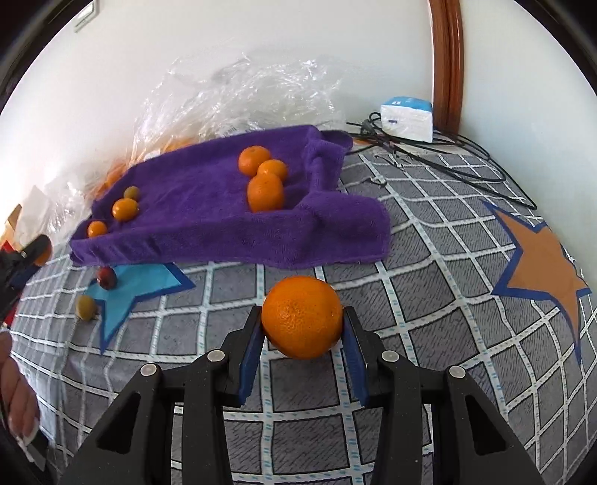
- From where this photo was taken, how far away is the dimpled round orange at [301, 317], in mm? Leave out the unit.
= 93
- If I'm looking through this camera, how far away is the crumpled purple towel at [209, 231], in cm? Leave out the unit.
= 16.1
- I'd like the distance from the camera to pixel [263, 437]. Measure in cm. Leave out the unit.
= 9.0
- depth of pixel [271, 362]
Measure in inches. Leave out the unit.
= 4.8
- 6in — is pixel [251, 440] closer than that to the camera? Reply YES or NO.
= YES
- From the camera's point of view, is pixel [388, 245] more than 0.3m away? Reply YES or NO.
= NO
